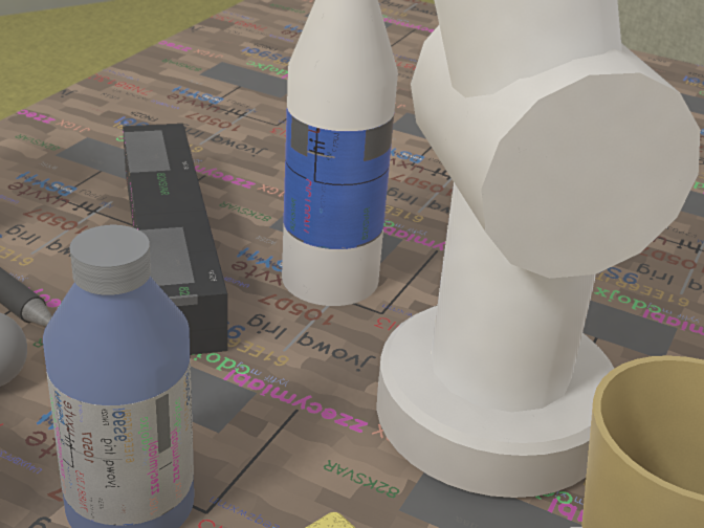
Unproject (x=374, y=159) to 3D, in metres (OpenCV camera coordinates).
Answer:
(0.012, -0.057, 0.562)

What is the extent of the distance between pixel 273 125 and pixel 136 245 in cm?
42.5

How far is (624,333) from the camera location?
60.2 centimetres

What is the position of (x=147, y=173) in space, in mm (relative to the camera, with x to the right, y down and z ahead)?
(-130, -57, 645)

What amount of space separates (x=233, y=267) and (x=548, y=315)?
0.795 feet

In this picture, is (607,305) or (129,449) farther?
(607,305)

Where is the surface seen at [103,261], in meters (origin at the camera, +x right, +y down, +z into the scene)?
(-0.094, -0.001, 0.384)

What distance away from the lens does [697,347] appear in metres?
0.595

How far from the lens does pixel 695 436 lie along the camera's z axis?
429mm

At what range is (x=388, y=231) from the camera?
0.683 metres

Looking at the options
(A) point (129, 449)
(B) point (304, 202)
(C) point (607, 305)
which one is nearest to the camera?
(A) point (129, 449)

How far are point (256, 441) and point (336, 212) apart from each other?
0.140 m

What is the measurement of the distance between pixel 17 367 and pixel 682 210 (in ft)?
1.542

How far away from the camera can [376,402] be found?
0.537 metres

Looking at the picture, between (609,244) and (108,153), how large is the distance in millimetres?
441

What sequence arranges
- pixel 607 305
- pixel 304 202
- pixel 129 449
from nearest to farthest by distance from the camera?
pixel 129 449
pixel 304 202
pixel 607 305

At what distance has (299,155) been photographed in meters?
0.562

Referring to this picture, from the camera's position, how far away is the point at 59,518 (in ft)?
1.502

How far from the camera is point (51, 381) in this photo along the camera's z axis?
40.9 centimetres

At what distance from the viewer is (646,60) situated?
97.5cm

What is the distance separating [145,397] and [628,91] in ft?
0.723
